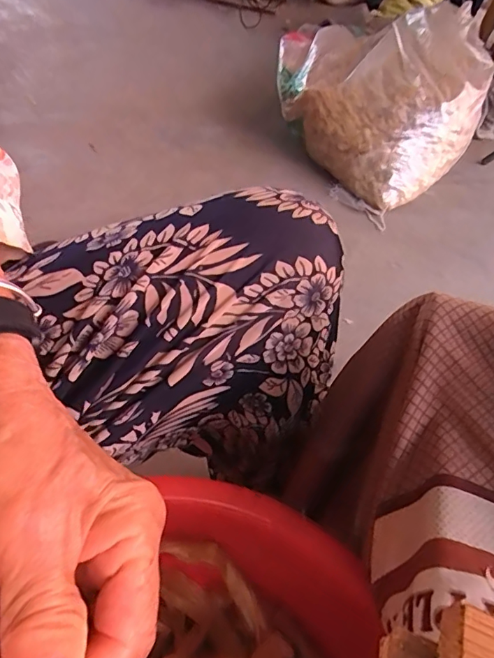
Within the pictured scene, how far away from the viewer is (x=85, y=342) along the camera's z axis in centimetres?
26.7

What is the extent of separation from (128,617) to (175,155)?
1.095m

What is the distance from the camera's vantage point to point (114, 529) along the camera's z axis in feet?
0.537

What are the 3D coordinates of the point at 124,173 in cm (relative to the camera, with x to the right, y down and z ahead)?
(-27.4, -35.0, 106.6)

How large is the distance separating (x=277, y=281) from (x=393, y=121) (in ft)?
2.897

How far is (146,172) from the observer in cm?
106.8

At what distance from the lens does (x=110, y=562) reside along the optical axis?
0.162 m

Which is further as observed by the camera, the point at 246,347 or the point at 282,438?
the point at 282,438

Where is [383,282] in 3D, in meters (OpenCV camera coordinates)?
(0.237, -0.082, 0.828)

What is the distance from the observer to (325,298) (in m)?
0.308

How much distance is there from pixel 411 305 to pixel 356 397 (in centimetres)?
8.5

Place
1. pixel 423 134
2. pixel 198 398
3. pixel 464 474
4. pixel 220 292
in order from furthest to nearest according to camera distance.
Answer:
pixel 423 134
pixel 198 398
pixel 220 292
pixel 464 474

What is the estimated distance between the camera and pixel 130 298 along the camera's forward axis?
26.5 cm

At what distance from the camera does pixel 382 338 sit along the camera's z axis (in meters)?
0.312

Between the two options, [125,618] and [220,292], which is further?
[220,292]

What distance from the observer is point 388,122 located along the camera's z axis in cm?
101.2

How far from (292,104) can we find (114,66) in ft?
3.669

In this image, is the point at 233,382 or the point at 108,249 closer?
the point at 108,249

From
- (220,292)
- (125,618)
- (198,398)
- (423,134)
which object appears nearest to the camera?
(125,618)

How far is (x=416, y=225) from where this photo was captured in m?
1.010

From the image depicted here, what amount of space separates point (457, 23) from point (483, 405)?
3.932ft

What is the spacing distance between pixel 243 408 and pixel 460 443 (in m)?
0.164

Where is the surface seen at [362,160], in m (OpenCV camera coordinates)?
(0.244, -0.355, 0.999)
